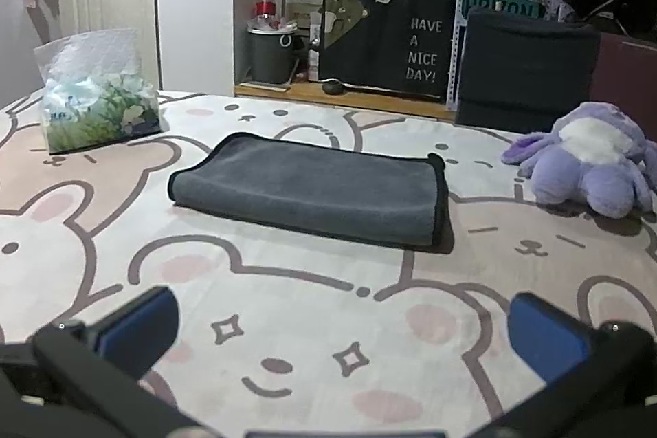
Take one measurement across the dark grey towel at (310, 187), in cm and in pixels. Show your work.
Actual size ~ 30.6 cm
Edges: (176, 173), (447, 203)
Size in pixels = sqrt((447 - 176)**2 + (203 - 173)**2) = 273 px
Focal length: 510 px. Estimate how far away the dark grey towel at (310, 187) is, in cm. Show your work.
Depth = focal length * actual size / size in pixels = 510 * 30.6 / 273 = 57.2 cm
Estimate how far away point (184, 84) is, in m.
2.543
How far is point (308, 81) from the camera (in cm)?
254.2
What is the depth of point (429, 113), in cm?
232.3
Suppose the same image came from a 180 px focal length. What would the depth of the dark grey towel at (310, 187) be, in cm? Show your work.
Depth = focal length * actual size / size in pixels = 180 * 30.6 / 273 = 20.2 cm
